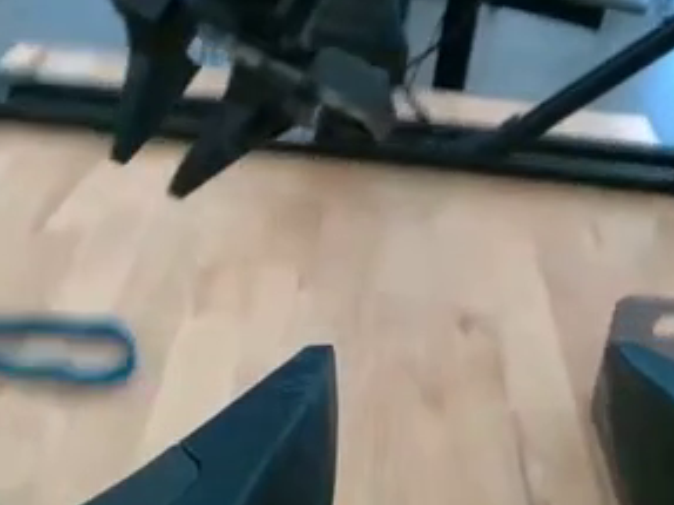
**Question:** What is the depth value of the spot at pixel [534, 503]? Measure in millimetres.
**Answer:** roughly 454 mm

**Question:** Where along the depth axis is the spot at pixel [419, 245], counting from the camera? Measure in millimetres.
**Answer:** roughly 653 mm

**Question:** Quick one: depth of the spot at pixel [623, 179]? Measure in millimetres.
**Answer:** roughly 751 mm

**Question:** Compared with the spot at pixel [346, 438], is the spot at pixel [10, 224] farther from the camera?
**Answer:** yes

**Question:** How far from the camera would you say the spot at pixel [146, 360] is? Measure in millimetres.
**Answer:** roughly 524 mm

**Question:** how far away is the spot at pixel [275, 210] from the camera in this shot
Measure in millimetres.
**Answer:** roughly 677 mm

